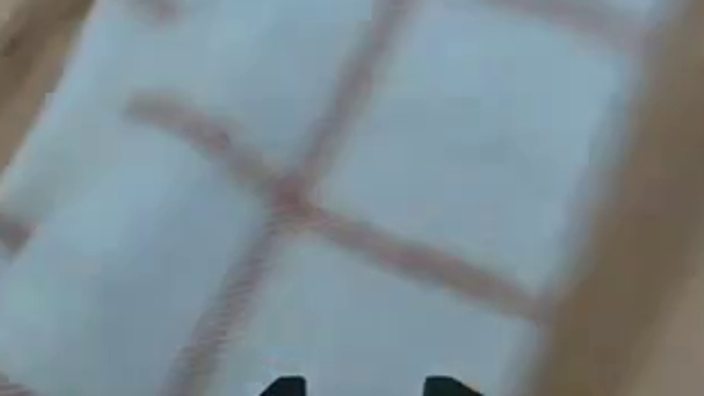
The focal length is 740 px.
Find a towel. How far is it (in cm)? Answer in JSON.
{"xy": [302, 184], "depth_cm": 14.9}
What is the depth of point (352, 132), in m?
0.15
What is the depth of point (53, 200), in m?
0.14
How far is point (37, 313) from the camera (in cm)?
14.1
